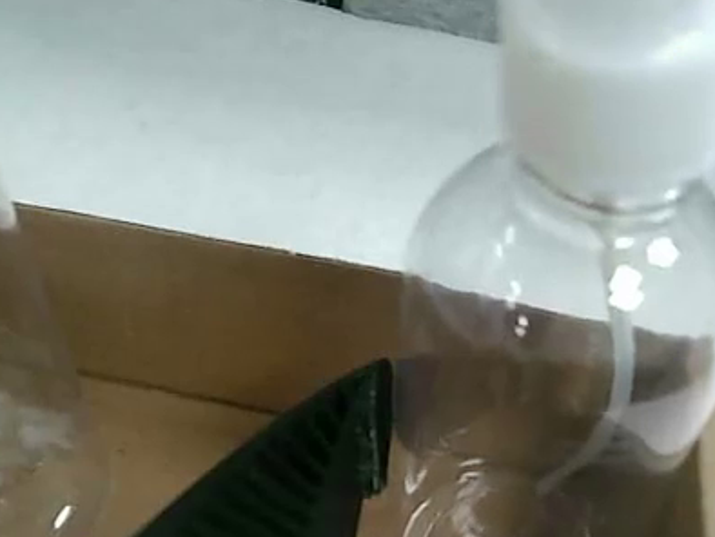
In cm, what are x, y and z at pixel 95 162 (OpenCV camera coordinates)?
(-7.7, -3.2, 25.6)

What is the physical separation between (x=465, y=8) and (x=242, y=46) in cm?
8.4

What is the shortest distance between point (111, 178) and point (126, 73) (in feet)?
0.176

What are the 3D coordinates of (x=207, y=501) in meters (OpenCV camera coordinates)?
(-0.017, 0.027, 0.099)

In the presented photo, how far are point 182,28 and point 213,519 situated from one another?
0.244 m

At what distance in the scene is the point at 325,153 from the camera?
0.850ft

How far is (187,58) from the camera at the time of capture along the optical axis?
11.55 inches

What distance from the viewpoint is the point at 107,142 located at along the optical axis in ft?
0.861

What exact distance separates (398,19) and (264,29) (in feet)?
0.170

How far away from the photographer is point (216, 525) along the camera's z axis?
0.096m

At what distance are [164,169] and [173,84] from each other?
4.4cm

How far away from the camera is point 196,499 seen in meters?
0.099

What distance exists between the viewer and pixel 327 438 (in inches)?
4.53

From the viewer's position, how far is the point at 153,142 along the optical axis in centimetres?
26.2

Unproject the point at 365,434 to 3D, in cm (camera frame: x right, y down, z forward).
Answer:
(0.1, 2.4, 12.0)

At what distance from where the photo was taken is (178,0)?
319mm

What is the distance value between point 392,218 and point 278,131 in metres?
0.054

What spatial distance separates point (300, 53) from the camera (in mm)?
296
